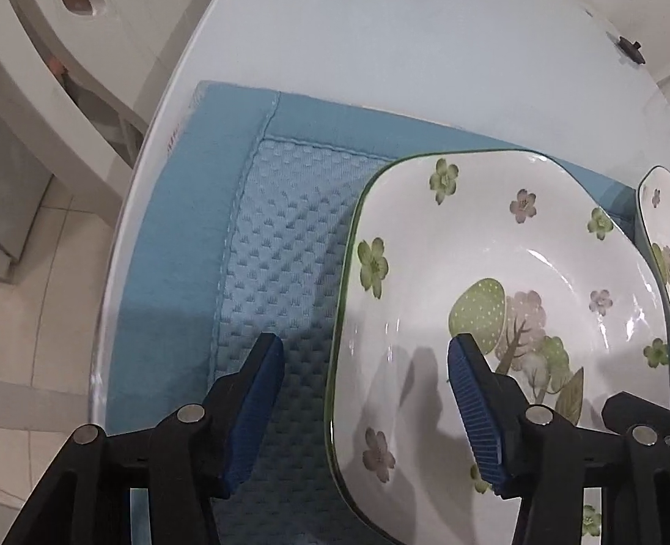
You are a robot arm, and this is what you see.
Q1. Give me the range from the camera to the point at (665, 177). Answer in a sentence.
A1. The point at (665, 177) is at a depth of 21.1 centimeters.

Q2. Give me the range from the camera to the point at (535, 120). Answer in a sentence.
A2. The point at (535, 120) is at a depth of 23.2 centimeters.

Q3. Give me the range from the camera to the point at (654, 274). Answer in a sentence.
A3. The point at (654, 274) is at a depth of 15.7 centimeters.

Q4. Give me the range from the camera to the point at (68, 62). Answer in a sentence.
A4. The point at (68, 62) is at a depth of 15.1 centimeters.

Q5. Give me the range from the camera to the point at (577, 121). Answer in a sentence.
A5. The point at (577, 121) is at a depth of 25.6 centimeters.

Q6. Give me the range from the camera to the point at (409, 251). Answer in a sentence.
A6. The point at (409, 251) is at a depth of 13.1 centimeters.

